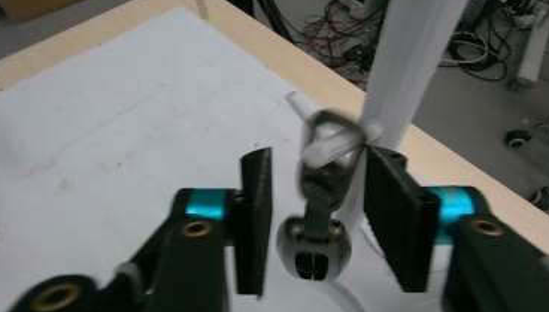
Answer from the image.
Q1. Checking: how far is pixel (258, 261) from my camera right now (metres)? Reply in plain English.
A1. The distance from the camera to pixel (258, 261) is 0.081 metres.

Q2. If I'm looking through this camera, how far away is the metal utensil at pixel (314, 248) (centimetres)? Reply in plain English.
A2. Seen from the camera, the metal utensil at pixel (314, 248) lies at a depth of 14.9 centimetres.

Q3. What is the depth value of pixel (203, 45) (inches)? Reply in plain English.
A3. In camera coordinates, pixel (203, 45) has a depth of 17.7 inches.

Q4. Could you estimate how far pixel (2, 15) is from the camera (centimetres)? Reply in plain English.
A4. From where the picture was taken, pixel (2, 15) is about 158.6 centimetres away.

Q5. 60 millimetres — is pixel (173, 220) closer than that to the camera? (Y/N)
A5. N

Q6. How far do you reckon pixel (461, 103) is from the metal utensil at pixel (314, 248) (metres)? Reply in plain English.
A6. The vector from pixel (461, 103) to the metal utensil at pixel (314, 248) has a length of 1.389 metres.

